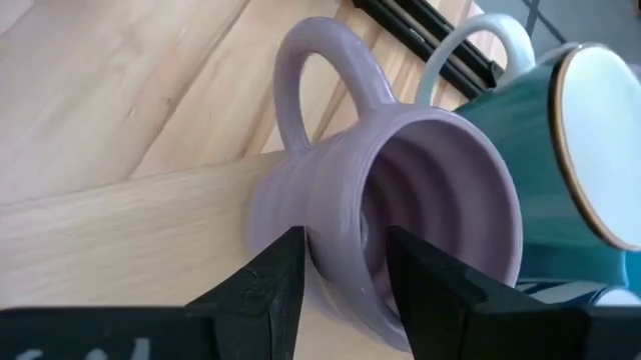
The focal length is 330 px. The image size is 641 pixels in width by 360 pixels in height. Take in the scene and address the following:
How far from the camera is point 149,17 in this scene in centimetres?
31.5

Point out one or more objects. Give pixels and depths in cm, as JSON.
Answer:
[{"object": "lilac mug", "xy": [401, 190], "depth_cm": 15.0}]

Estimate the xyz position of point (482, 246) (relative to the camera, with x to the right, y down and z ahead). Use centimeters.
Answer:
(6.6, 2.6, 13.0)

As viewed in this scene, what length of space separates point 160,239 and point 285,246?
0.328 feet

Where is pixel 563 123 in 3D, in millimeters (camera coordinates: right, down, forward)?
(98, -23, 128)

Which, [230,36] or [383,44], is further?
[383,44]

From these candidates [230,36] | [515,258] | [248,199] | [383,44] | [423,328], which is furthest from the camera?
[383,44]

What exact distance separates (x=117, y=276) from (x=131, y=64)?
9.16 inches

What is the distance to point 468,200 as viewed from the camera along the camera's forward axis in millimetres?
132

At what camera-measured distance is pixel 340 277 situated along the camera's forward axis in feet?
0.325

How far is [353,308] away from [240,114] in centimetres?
27.9

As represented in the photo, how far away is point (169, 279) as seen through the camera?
6.21 inches

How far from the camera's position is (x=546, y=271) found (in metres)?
0.168

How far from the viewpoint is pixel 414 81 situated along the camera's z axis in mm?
457

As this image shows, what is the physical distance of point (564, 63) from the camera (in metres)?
0.136

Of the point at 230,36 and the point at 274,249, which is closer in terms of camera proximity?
the point at 274,249

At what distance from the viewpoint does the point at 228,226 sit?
0.574 ft

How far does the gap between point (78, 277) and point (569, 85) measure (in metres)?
0.225
